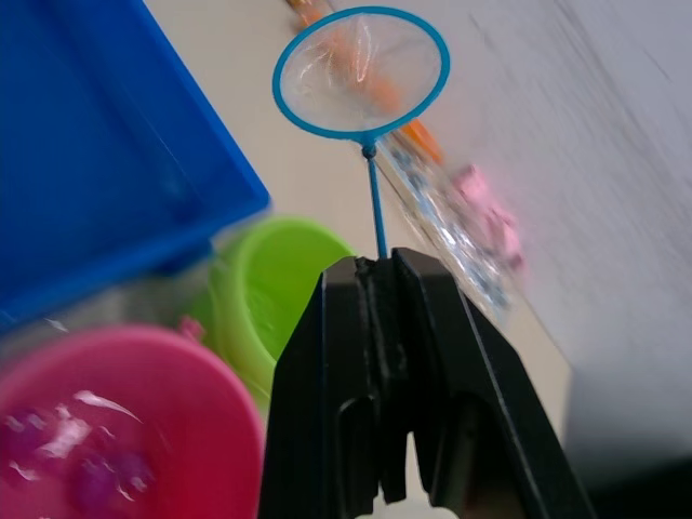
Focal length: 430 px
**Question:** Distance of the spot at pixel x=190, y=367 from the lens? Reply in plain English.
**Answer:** The spot at pixel x=190, y=367 has a depth from the camera of 7.7 in.

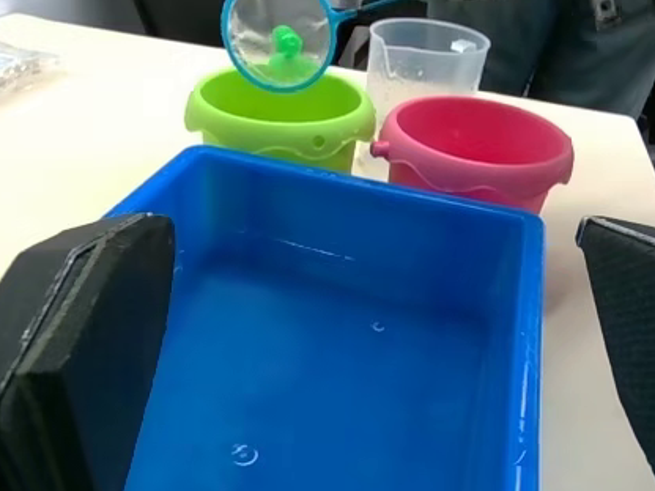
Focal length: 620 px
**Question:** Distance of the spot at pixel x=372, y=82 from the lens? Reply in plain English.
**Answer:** The spot at pixel x=372, y=82 has a depth from the camera of 17.3 in.

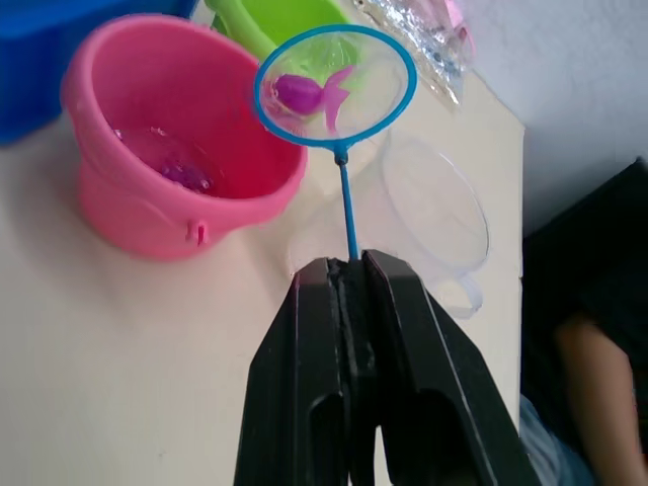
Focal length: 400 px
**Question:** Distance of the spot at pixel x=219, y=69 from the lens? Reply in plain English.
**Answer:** The spot at pixel x=219, y=69 has a depth from the camera of 8.2 in.

